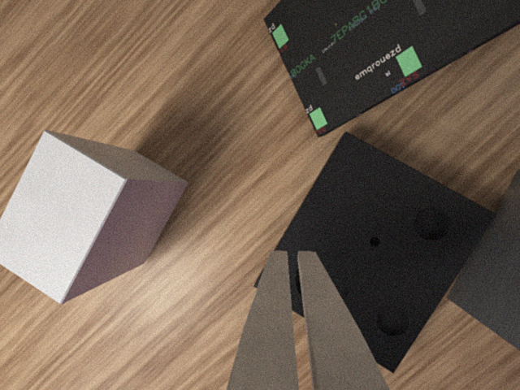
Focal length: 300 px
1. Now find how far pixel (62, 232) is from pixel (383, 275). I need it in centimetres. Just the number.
20
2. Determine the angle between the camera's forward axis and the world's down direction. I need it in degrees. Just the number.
7
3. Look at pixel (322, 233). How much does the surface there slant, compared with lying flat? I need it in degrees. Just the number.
0
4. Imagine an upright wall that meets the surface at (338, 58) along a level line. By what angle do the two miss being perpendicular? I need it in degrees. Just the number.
38
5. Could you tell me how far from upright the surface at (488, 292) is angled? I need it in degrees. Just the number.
0
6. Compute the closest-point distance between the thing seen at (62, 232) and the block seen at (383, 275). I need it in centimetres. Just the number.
9
